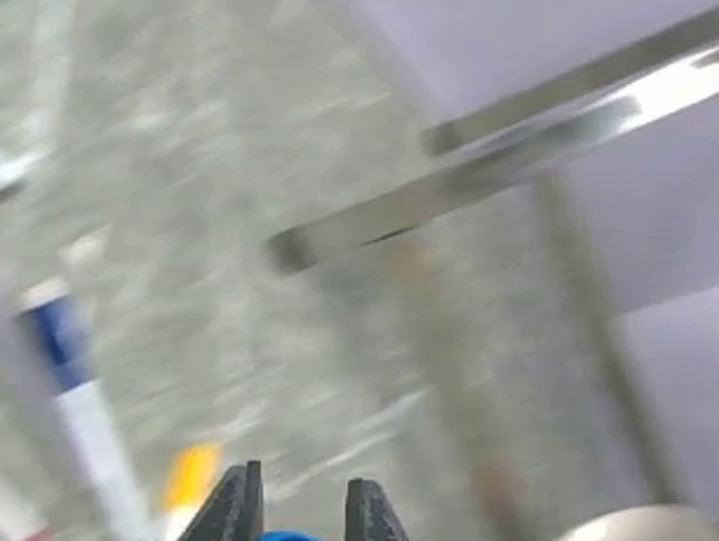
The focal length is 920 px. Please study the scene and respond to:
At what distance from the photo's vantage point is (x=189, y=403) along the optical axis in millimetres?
403

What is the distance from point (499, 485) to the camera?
0.49m

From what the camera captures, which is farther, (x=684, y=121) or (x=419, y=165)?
(x=684, y=121)

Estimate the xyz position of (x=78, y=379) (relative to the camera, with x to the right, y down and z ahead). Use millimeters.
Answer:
(-106, 42, 345)

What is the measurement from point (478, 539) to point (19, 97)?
0.39 meters

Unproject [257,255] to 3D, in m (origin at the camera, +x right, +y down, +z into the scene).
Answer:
(-0.053, -0.007, 0.482)

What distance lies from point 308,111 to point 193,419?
240 mm

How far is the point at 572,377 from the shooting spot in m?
0.83

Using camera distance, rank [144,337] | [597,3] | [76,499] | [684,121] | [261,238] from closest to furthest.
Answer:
[76,499] → [144,337] → [261,238] → [597,3] → [684,121]

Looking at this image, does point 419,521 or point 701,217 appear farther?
point 701,217

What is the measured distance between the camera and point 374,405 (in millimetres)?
534

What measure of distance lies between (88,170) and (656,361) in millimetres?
688

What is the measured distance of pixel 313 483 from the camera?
46.0 cm

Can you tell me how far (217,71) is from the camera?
50.3cm

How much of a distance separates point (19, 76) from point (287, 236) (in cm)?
16.6

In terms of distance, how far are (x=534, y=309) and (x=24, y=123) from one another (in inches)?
20.47

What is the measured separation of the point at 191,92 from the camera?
0.48 metres

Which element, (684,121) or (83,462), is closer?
(83,462)

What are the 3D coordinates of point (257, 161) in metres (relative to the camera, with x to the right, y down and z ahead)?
(-0.055, -0.058, 0.510)

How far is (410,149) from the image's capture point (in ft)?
2.25

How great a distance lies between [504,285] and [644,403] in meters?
0.15

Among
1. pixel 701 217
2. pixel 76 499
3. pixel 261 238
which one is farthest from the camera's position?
pixel 701 217

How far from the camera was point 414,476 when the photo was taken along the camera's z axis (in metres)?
0.55
